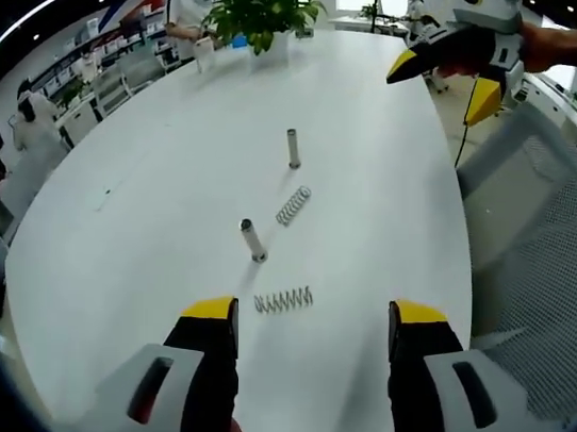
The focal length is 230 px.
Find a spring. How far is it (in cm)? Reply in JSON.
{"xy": [292, 208], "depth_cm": 26.0}
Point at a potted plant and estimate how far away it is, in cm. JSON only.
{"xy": [265, 14], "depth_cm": 50.0}
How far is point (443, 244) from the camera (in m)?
0.23
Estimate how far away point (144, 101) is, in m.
0.60
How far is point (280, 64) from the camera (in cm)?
68.5
